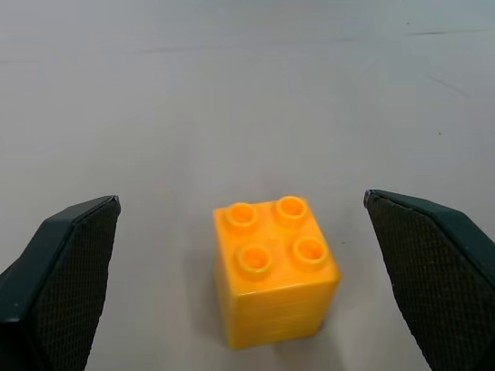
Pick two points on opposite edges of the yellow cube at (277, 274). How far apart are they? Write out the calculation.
Actual size ≈ 4.7 cm
Endpoints: (265, 203), (289, 339)
Size in the image = √((289 - 265)² + (339 - 203)²) = 138 px
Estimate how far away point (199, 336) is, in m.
0.123
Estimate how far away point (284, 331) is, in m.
0.118
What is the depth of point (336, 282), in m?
0.104
